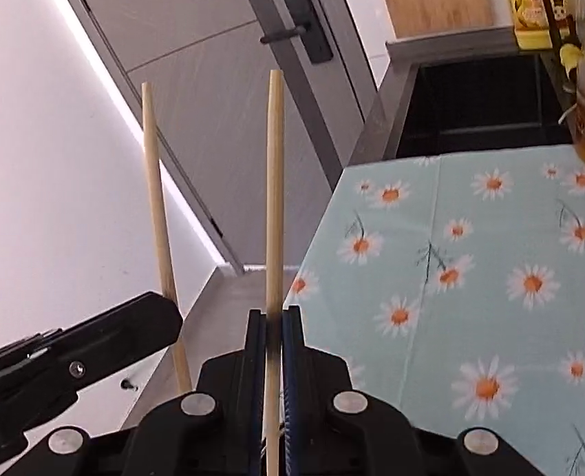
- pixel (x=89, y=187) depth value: 56 inches
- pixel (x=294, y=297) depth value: 21 inches
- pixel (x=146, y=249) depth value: 65 inches
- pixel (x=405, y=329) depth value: 17 inches
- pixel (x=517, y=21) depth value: 31 inches
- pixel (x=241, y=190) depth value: 65 inches
